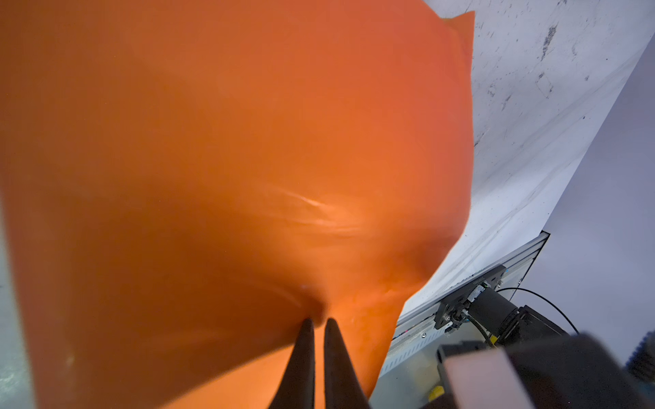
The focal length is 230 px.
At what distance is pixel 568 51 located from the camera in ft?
0.83

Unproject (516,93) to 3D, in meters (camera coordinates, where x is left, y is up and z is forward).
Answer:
(-0.200, 0.105, 0.237)

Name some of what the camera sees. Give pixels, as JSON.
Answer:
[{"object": "wrapping paper", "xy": [212, 142]}]

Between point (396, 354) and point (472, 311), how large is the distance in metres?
0.17

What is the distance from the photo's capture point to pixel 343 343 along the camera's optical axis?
7.8 centimetres

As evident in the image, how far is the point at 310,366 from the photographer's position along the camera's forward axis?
0.233 ft

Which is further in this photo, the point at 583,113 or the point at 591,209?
the point at 591,209

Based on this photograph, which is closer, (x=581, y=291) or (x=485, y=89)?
(x=485, y=89)

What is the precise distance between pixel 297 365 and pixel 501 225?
0.44m

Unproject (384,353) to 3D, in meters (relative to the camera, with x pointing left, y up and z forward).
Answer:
(-0.038, -0.086, 0.139)

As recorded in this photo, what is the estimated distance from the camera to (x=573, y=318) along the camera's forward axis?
0.57 m

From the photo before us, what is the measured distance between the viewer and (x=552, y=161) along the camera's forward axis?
37.2cm

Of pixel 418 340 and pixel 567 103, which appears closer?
pixel 567 103

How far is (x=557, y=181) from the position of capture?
17.16 inches

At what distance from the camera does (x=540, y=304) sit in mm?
629

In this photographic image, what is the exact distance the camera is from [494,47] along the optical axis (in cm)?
19.1

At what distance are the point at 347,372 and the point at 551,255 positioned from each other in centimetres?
78.0

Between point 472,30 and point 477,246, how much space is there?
30.4cm
